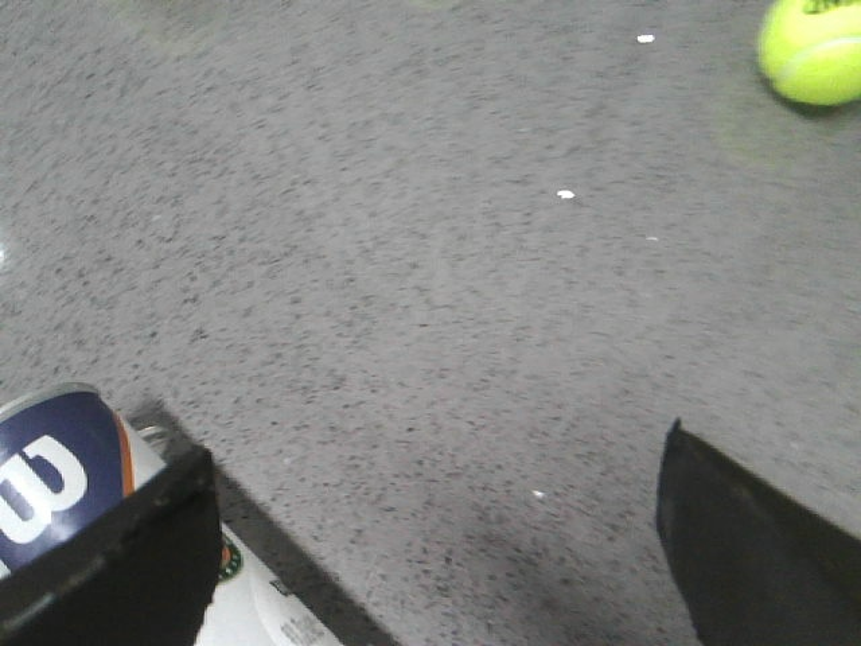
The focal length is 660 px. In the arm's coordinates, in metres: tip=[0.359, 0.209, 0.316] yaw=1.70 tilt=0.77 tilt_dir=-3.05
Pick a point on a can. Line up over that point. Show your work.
Can: at (73, 458)
Going straight down, the gripper lands at: (428, 555)
Offset right in the picture ~ -0.118 m
Offset up in the picture ~ 0.026 m
Picture right, in the arm's axes = (cos(yaw), sin(yaw)) = (cos(1.70), sin(1.70)) = (-0.129, 0.992)
Picture up, in the arm's axes = (-sin(yaw), cos(yaw)) = (-0.992, -0.129)
Move = offset right * picture right + offset up * picture up = -0.118 * (-0.129, 0.992) + 0.026 * (-0.992, -0.129) = (-0.011, -0.120) m
Goal = tip + move = (0.359, 0.209) + (-0.011, -0.120) = (0.348, 0.089) m
Length of the move = sqrt((-0.011)**2 + (-0.120)**2) = 0.121 m
Lined up before the move (within 0.02 m)? 0.121 >= 0.02, so no
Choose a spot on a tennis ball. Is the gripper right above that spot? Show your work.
Tennis ball: at (809, 37)
Going straight down, the gripper lands at: (428, 555)
Offset right in the picture ~ 0.192 m
Offset up in the picture ~ 0.233 m
Picture right, in the arm's axes = (cos(yaw), sin(yaw)) = (cos(1.70), sin(1.70)) = (-0.129, 0.992)
Picture up, in the arm's axes = (-sin(yaw), cos(yaw)) = (-0.992, -0.129)
Move = offset right * picture right + offset up * picture up = 0.192 * (-0.129, 0.992) + 0.233 * (-0.992, -0.129) = (-0.256, 0.160) m
Goal = tip + move = (0.359, 0.209) + (-0.256, 0.160) = (0.103, 0.369) m
Length of the move = sqrt((-0.256)**2 + 0.160**2) = 0.302 m
Lined up (within 0.02 m)? 0.302 >= 0.02, so no
